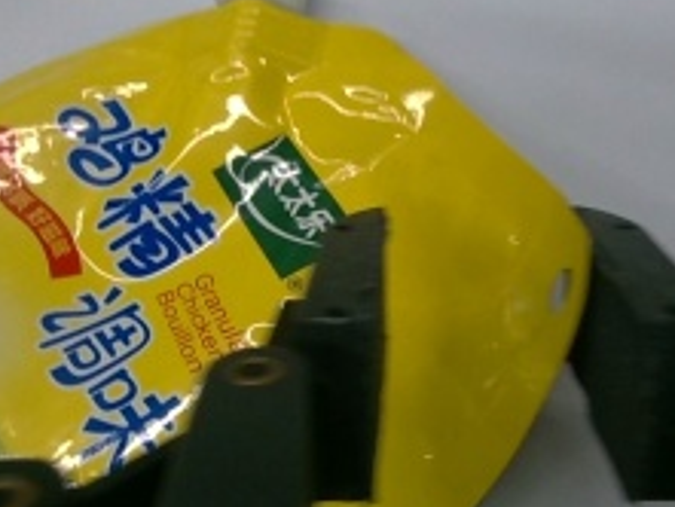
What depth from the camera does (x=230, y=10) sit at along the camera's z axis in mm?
161

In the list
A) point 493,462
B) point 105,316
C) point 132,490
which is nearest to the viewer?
point 132,490

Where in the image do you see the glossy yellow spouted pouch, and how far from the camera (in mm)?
(154,251), 145 mm

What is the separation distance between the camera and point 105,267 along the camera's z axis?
0.476 ft

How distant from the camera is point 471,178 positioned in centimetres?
13.0

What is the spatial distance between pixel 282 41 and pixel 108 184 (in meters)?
0.05

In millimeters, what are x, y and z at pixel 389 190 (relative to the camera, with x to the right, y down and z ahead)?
(11, -13, 140)

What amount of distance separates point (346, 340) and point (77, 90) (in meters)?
0.12

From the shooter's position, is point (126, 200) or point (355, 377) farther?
point (126, 200)

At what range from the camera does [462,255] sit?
4.60 inches

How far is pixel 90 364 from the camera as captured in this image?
0.444ft

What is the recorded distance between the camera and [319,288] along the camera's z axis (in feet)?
0.27

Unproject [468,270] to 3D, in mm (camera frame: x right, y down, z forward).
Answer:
(23, 3, 113)

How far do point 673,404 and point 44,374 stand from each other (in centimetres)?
11.3

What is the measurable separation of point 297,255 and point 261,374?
6.9 centimetres

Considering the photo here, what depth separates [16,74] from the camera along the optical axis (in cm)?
17.1

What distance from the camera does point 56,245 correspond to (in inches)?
5.81

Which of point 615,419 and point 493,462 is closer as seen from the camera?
point 615,419
